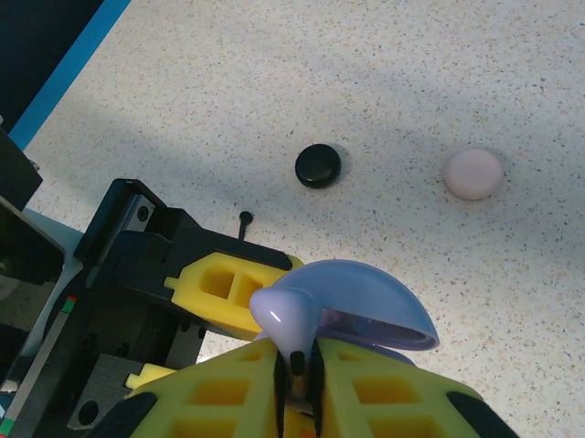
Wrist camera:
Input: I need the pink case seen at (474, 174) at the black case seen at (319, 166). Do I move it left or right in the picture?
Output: left
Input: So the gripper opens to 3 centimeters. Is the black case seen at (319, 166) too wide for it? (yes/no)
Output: yes
